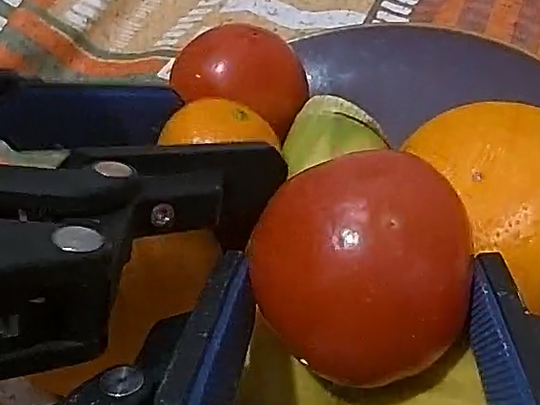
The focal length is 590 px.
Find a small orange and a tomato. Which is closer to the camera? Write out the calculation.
Small orange: at (533, 186), depth ≈ 13.2 cm
Tomato: at (359, 254), depth ≈ 9.6 cm
Depths: 9.6 < 13.2
Answer: tomato
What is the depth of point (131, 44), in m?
0.286
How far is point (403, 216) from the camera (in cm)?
9.9
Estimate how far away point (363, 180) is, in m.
0.105
